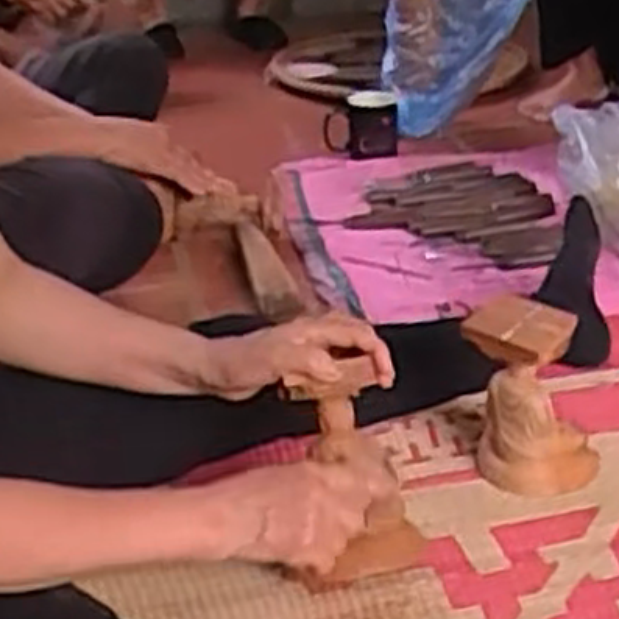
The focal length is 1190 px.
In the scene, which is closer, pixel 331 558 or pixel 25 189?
pixel 331 558

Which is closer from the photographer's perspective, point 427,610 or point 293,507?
point 293,507

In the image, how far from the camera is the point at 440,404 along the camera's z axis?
4.004 ft

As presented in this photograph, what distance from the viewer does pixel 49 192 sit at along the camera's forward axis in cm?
127.2

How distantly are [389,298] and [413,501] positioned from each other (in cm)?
43.8

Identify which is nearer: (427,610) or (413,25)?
(427,610)

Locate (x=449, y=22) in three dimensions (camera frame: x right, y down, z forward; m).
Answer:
(0.225, -0.457, 1.909)

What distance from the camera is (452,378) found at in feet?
4.036

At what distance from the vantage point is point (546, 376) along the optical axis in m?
1.295

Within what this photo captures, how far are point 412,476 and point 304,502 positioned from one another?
28.5 centimetres

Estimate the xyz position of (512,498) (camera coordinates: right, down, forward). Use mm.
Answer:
(189, 176, 1094)

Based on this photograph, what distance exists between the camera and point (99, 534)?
0.808m

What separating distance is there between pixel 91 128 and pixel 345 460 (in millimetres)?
711

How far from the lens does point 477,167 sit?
6.180ft

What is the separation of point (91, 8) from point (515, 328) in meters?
1.357

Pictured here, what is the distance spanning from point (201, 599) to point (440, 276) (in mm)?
649

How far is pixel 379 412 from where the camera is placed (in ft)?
4.016

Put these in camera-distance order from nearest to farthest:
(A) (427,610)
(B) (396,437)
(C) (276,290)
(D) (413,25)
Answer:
(A) (427,610) < (B) (396,437) < (C) (276,290) < (D) (413,25)

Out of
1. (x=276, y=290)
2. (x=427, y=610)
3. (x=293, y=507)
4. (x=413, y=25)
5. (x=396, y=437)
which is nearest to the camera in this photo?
(x=293, y=507)

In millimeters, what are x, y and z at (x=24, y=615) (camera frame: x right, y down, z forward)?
(-181, 195, 768)

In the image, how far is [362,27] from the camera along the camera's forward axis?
2.518m

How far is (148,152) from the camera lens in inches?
58.96

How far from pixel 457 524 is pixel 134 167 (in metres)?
0.671
